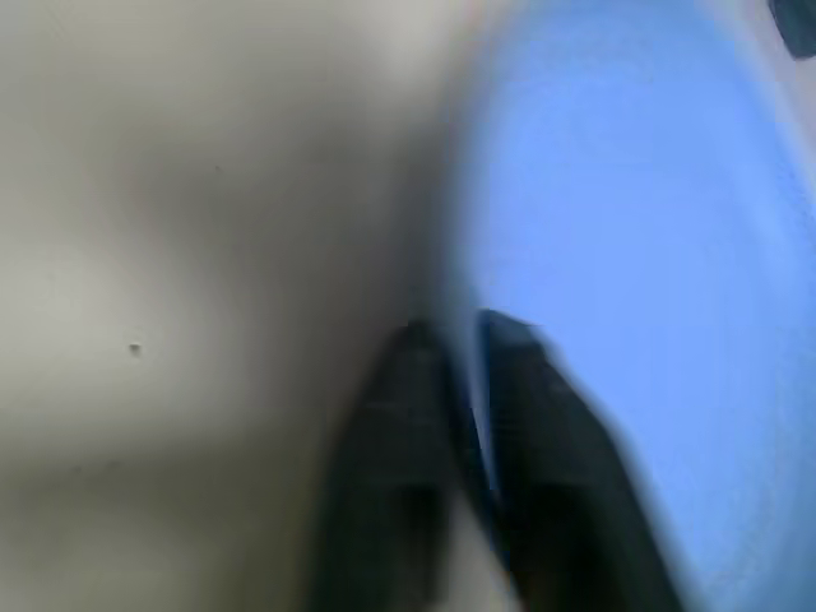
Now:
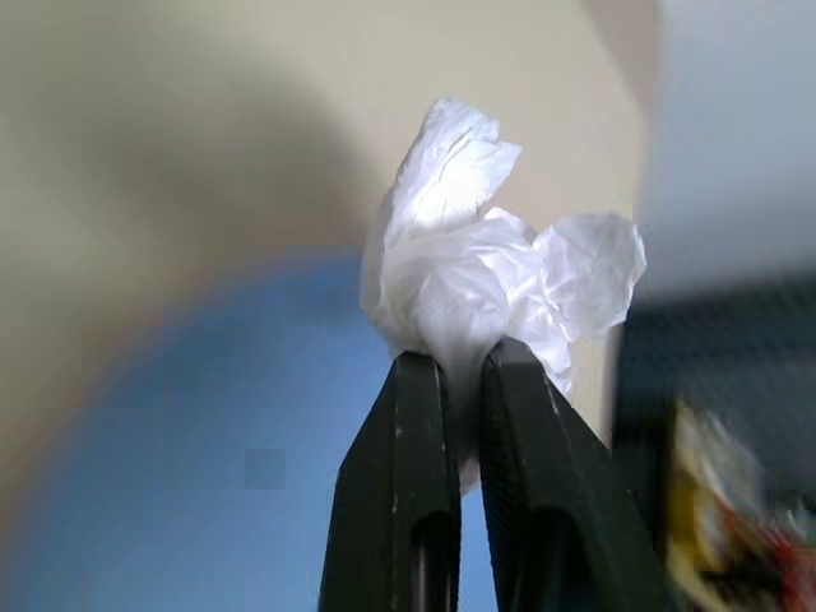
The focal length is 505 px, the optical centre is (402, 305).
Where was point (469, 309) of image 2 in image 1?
moved
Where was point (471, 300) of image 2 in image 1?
moved
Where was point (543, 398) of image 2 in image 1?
on the gripper
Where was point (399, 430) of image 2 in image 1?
on the gripper
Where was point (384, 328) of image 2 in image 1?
moved
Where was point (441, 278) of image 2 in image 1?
moved
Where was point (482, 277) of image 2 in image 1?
moved
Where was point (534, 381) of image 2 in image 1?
on the gripper
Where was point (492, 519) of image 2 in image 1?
on the gripper
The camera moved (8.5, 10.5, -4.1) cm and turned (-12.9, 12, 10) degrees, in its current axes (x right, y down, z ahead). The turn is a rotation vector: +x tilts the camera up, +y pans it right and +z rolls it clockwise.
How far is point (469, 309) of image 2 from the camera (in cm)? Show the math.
In image 1: it moved, so can't triangulate
Estimated depth ≈ 8.3 cm
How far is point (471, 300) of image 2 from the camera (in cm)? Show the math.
In image 1: it moved, so can't triangulate
Estimated depth ≈ 8.4 cm
